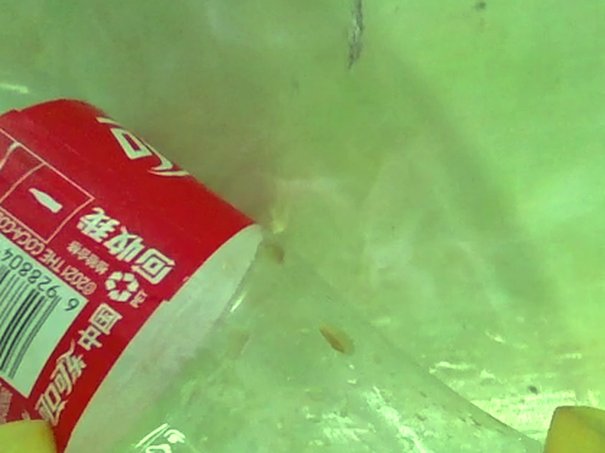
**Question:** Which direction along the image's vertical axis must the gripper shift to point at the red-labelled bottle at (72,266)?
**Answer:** up

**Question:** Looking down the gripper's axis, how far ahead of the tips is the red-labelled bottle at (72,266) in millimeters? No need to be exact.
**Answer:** 22

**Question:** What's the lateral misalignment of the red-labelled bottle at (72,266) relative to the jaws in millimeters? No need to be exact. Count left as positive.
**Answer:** +43

